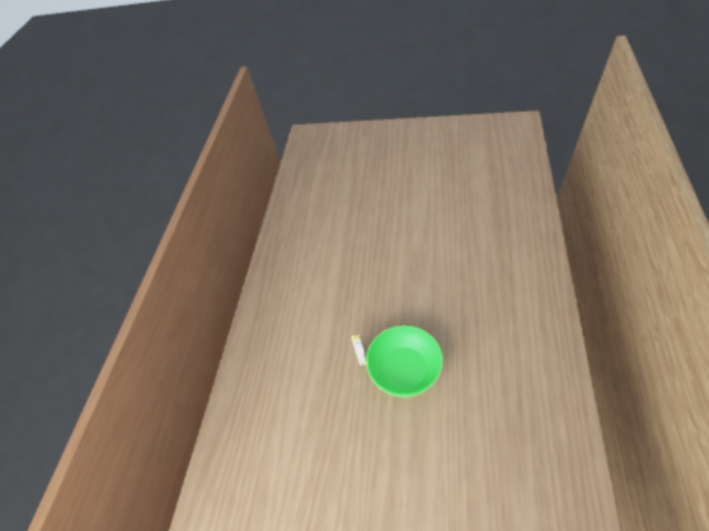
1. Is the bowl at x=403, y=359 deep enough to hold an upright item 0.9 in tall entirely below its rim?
yep
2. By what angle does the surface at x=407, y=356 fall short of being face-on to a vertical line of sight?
0°
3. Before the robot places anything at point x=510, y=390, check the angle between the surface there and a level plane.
0°
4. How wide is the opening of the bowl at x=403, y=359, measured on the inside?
5.8 in
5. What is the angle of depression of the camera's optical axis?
52°
